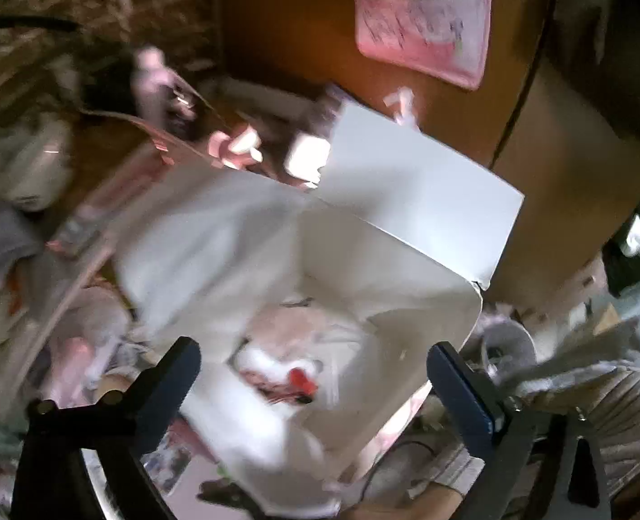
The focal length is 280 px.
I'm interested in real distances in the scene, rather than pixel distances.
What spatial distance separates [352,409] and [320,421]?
0.03 metres

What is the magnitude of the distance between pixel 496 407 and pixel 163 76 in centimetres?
45.3

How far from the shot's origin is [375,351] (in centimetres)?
28.3

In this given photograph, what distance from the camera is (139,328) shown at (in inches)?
10.87

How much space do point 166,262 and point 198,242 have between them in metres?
0.03

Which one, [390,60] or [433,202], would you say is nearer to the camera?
[433,202]

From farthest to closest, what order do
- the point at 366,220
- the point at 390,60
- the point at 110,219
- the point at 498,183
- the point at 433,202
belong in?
the point at 390,60 > the point at 110,219 > the point at 366,220 > the point at 433,202 > the point at 498,183

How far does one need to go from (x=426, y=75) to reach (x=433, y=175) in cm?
27.8

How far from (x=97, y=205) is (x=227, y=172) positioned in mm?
147

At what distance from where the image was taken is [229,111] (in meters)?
0.44

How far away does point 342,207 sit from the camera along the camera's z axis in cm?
18.9

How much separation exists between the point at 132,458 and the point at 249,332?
20.8cm

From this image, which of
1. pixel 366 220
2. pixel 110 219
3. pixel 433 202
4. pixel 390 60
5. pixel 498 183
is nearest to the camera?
pixel 498 183

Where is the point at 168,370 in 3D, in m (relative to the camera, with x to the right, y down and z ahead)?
(-0.050, 0.037, 0.078)

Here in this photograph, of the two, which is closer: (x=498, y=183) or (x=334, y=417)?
(x=498, y=183)

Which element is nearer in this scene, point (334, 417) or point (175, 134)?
point (334, 417)

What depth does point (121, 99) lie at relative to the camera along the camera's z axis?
0.857 feet

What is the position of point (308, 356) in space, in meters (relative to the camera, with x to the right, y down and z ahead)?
(-0.012, 0.097, 0.267)

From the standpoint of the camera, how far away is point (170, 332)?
0.489ft

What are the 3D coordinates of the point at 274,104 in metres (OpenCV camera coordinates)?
(-0.087, -0.304, 0.476)

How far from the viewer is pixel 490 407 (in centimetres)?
6.3

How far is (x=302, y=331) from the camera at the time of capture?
27.2 centimetres

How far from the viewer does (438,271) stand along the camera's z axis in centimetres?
18.5
